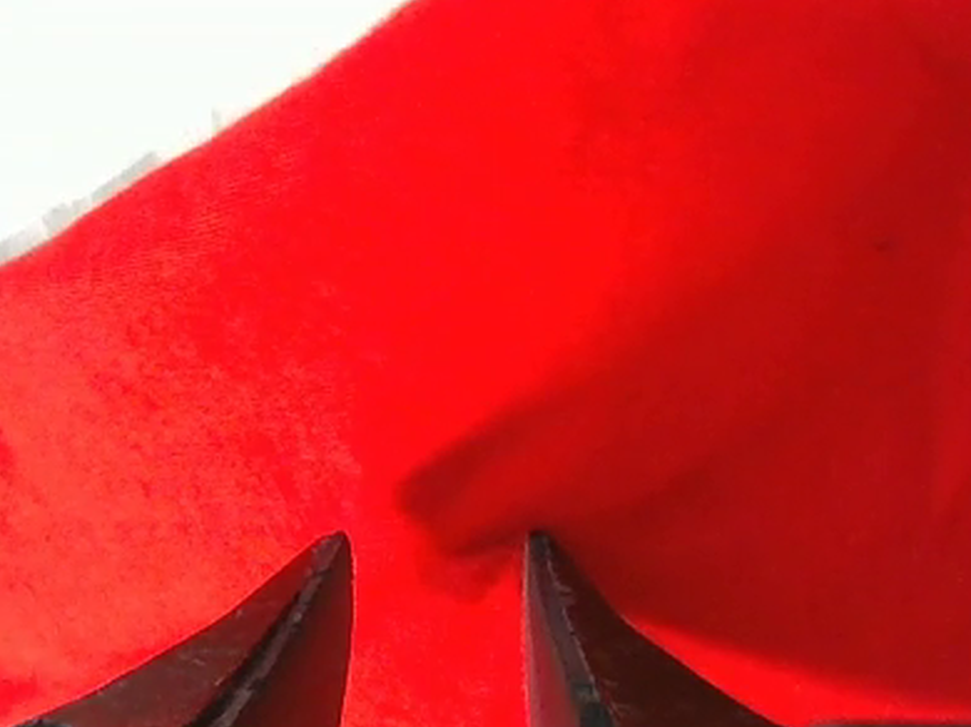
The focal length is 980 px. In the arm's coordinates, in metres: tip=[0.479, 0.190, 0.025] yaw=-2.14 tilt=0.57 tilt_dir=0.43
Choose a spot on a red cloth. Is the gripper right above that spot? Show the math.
Red cloth: pixel (768, 240)
Where the gripper would land: (456, 537)
Gap right in the picture ≈ 0.040 m
Gap up in the picture ≈ 0.055 m
Picture right, in the arm's axes = (cos(yaw), sin(yaw)) = (cos(-2.14), sin(-2.14)) = (-0.539, -0.842)
Picture up, in the arm's axes = (-sin(yaw), cos(yaw)) = (0.842, -0.539)
Move = gap right × picture right + gap up × picture up = 0.040 × (-0.539, -0.842) + 0.055 × (0.842, -0.539) = (0.025, -0.063) m
Target = tip + move = (0.479, 0.190) + (0.025, -0.063) = (0.504, 0.127) m
Length of the move = √(0.025² + (-0.063)²) = 0.068 m
Lined up (within 0.02 m)? 0.068 ≥ 0.02, so no
